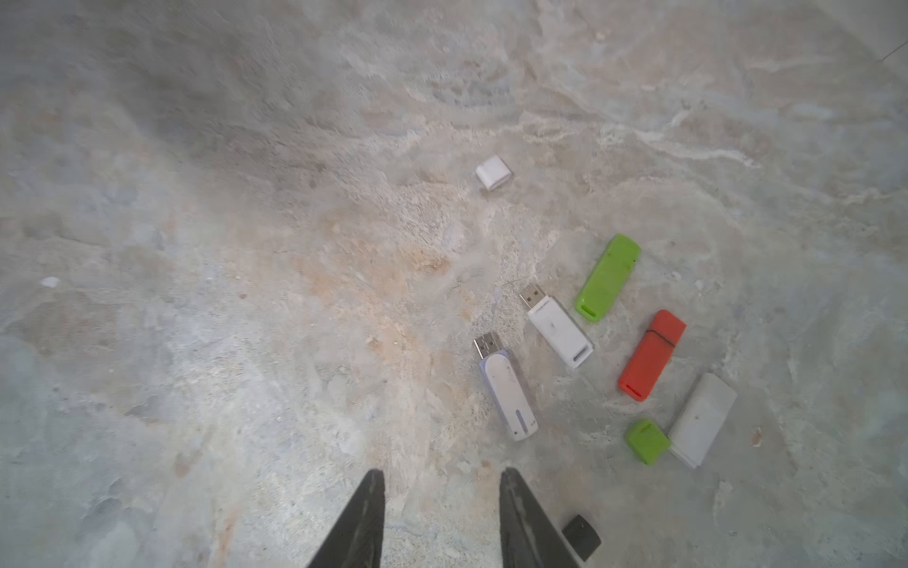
If a tool sits on the left side of the black cap at (580, 537) in the camera's view and pushes it sideways, will the black cap at (580, 537) move away from the gripper?
Options: yes | no
=> yes
Sliding the red drive at (651, 355) toward the loose white cap at (492, 173)? Push it left or right, as the camera sees it?
Options: right | left
=> left
Suppose a hand presses on the camera-view right side of the white drive at (557, 330) and shoves it sideways; will the white drive at (557, 330) go away from the gripper or toward the gripper?
Options: toward the gripper | away from the gripper
=> toward the gripper
In top-left-origin pixel coordinates, would checking whether the y of the white drive at (557, 330) exceeds the y of the black cap at (580, 537) return true?
Options: yes | no
=> no
If you spun the picture half a turn, which of the green drive at (607, 275) or the pale capped drive at (702, 418) would sit higher in the frame?
Options: the green drive | the pale capped drive
=> the pale capped drive
